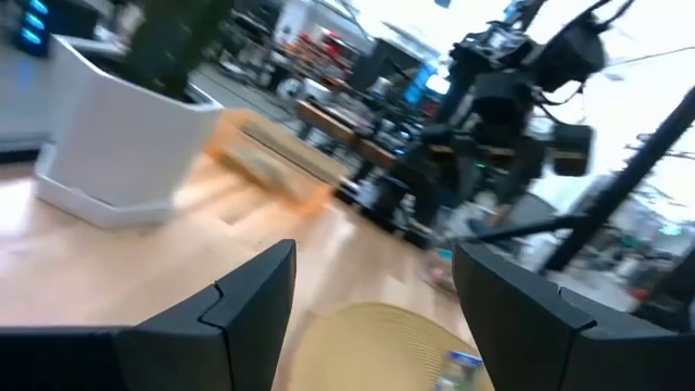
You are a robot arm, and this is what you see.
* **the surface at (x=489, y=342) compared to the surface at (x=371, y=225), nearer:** The surface at (x=489, y=342)
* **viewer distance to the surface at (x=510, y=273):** 3.2 in
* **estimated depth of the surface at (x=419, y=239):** 30.0 in
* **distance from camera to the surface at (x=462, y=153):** 16.7 in
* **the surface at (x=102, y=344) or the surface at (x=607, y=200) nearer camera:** The surface at (x=102, y=344)
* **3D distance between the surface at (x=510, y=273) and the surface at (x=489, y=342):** 0.7 in
